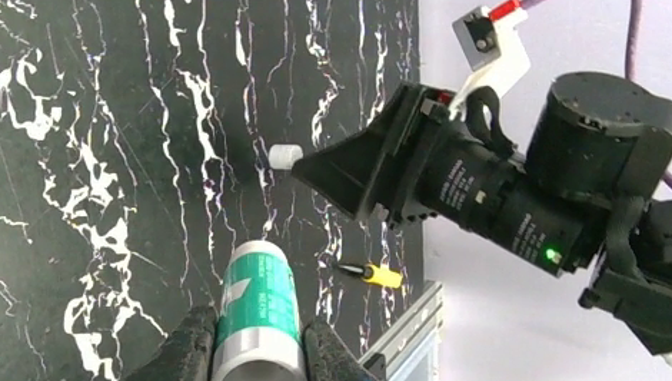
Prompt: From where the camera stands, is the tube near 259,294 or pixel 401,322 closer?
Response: The tube near 259,294.

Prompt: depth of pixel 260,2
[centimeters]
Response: 48.0 cm.

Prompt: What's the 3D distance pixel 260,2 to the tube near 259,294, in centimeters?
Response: 38.0 cm.

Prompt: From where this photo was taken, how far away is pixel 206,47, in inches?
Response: 16.8 in.

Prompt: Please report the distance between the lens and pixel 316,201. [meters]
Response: 0.574 m.

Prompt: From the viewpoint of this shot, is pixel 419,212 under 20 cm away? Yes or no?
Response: No.

